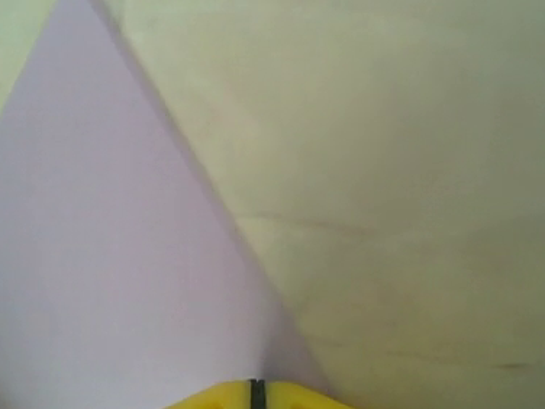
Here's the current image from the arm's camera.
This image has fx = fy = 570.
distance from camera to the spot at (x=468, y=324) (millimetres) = 71
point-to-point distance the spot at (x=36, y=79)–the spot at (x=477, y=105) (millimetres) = 89
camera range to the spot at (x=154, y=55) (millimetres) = 93
